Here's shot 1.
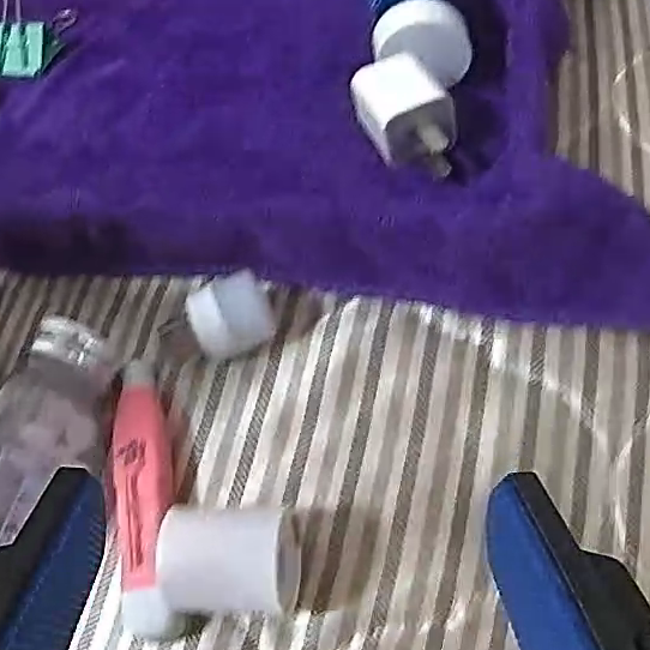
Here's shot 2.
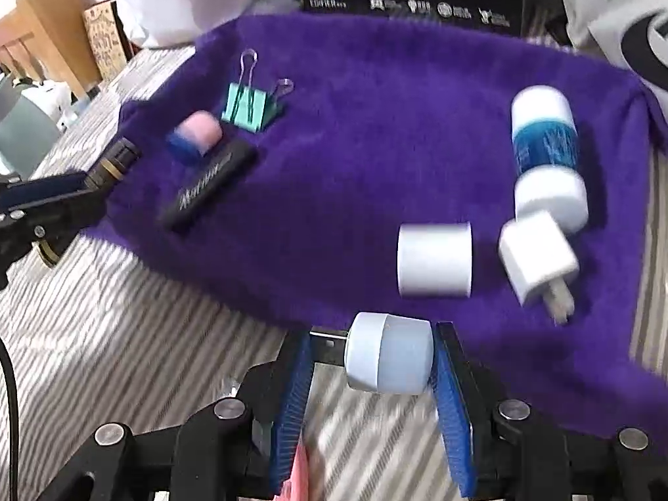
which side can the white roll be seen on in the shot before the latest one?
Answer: left
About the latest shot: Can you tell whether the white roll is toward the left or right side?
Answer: right
